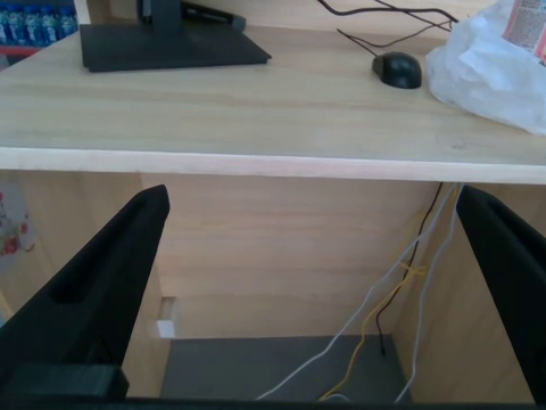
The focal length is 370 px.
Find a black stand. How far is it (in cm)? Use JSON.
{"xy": [170, 46], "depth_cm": 46.6}
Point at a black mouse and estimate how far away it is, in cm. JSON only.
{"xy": [396, 70], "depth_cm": 46.2}
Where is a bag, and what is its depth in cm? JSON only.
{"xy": [539, 79], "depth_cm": 31.6}
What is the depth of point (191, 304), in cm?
110.0
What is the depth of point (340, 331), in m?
1.219
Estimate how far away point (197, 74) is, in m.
0.428
